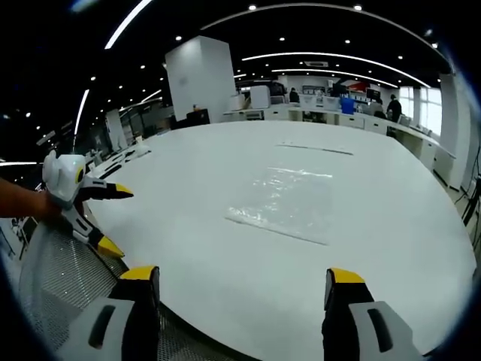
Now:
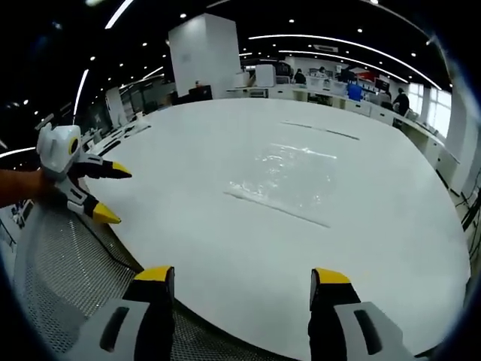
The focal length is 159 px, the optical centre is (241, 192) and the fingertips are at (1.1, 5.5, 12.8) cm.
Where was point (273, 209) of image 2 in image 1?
[272, 232]
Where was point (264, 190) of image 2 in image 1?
[263, 214]
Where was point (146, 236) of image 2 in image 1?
[149, 259]
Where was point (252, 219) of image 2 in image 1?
[253, 242]
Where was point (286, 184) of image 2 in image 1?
[285, 207]
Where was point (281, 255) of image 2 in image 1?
[282, 275]
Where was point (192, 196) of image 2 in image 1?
[193, 221]
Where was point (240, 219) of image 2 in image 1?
[240, 243]
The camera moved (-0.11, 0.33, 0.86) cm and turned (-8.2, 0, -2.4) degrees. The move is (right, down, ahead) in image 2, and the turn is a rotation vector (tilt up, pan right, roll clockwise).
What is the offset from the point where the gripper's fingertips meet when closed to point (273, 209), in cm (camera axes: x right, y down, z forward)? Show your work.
Match in image 1: (272, 232)
Lens distortion: small
Without the rotation = (272, 232) rotated by (8.2, 0, 2.4) degrees = (270, 210)
Parallax in x = 270 − 273 = -3 px, too small to triangulate
Depth ≈ 22.7 cm
Right of the camera = (x − centre x) × depth ÷ focal length = (273 − 241) × 22.7 ÷ 159 = 4.6 cm
Down from the camera = (y − centre y) × depth ÷ focal length = (209 − 192) × 22.7 ÷ 159 = 2.4 cm
From the fingertips = (right, down, depth) − fingertips = (4.6, 2.4, 22.7) − (1.1, 5.5, 12.8) = (3.5, -3.1, 9.9) cm
Would the fingertips close on that exact spot? no
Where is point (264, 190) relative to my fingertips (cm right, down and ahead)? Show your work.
Match in image 1: (263, 214)
Lens distortion: small
Without the rotation = (263, 214) rotated by (8.2, 0, 2.4) degrees = (262, 192)
Parallax in x = 262 − 264 = -2 px, too small to triangulate
Depth ≈ 26.0 cm
Right of the camera = (x − centre x) × depth ÷ focal length = (264 − 241) × 26.0 ÷ 159 = 3.8 cm
Down from the camera = (y − centre y) × depth ÷ focal length = (190 − 192) × 26.0 ÷ 159 = -0.3 cm
From the fingertips = (right, down, depth) − fingertips = (3.8, -0.3, 26.0) − (1.1, 5.5, 12.8) = (2.7, -5.8, 13.2) cm
Would the fingertips close on that exact spot? no
